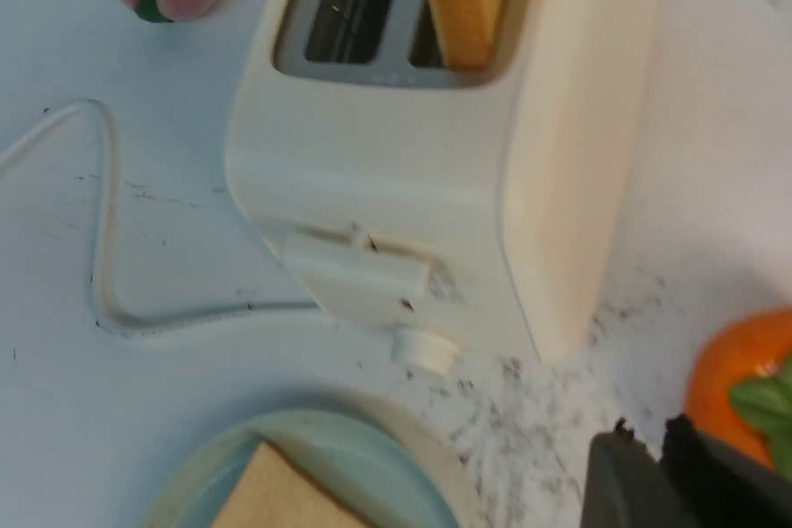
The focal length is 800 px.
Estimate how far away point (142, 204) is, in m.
0.528
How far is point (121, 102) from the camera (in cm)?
56.9
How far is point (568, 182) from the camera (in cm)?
28.1
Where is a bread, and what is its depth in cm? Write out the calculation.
Location: (470, 6)
Edges: (432, 16), (499, 16)
Size in pixels = 499 - 432 = 67 px
Real size: about 2.3 cm
Distance = focal length * real size / size in pixels = 800 * 2.3 / 67 = 27.5 cm
